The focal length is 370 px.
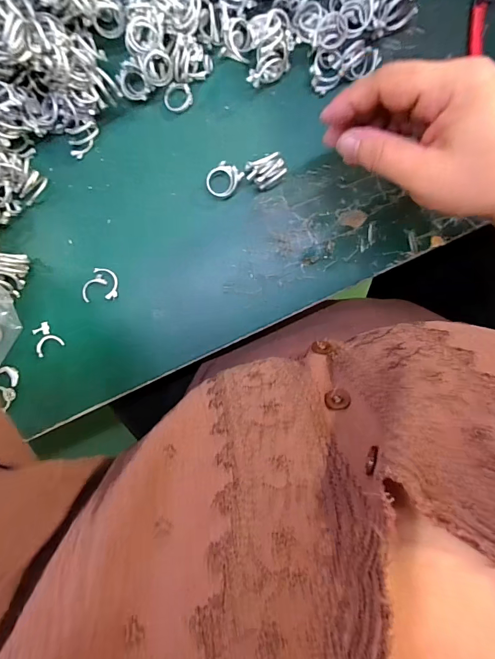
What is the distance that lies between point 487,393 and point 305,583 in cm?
11.1

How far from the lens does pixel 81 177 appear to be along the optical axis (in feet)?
0.962

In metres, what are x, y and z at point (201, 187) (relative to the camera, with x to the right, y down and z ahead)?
(-0.039, -0.118, 0.298)

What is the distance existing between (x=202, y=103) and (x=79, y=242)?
0.497ft

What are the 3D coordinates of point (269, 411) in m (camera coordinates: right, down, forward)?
(0.010, 0.040, 0.187)

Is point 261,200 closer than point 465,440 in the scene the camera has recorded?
No

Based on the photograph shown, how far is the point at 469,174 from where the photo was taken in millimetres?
191

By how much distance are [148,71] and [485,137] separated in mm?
227

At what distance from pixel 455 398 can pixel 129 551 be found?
0.484 ft

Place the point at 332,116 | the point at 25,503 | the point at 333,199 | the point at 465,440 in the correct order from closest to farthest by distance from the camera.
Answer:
the point at 25,503
the point at 465,440
the point at 332,116
the point at 333,199

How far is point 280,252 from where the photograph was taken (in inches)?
11.84

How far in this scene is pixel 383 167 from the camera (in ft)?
0.692

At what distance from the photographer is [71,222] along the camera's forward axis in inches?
11.66

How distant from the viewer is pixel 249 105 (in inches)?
11.57

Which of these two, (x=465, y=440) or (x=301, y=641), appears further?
(x=465, y=440)

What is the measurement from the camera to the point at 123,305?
30.3cm

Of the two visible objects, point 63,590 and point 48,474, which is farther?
point 48,474

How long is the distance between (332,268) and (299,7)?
0.661 feet

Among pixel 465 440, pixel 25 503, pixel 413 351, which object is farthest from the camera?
pixel 413 351

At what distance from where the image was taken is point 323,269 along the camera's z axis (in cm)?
30.2

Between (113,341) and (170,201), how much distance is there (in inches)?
4.99

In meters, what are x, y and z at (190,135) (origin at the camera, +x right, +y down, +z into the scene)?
(-0.047, -0.159, 0.293)

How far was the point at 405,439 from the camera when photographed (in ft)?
0.512
